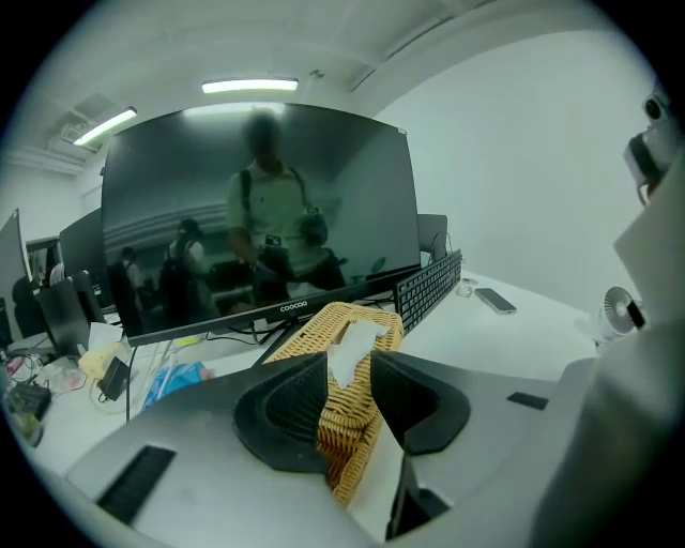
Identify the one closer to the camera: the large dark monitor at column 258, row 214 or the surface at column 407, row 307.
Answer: large dark monitor at column 258, row 214
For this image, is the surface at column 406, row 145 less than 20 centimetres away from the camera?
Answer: No
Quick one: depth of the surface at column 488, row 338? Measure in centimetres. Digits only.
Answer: 27.6
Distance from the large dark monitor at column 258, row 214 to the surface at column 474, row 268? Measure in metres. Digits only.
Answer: 0.830
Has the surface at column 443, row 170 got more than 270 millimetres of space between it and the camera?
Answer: Yes
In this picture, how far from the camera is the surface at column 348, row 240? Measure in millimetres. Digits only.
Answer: 280
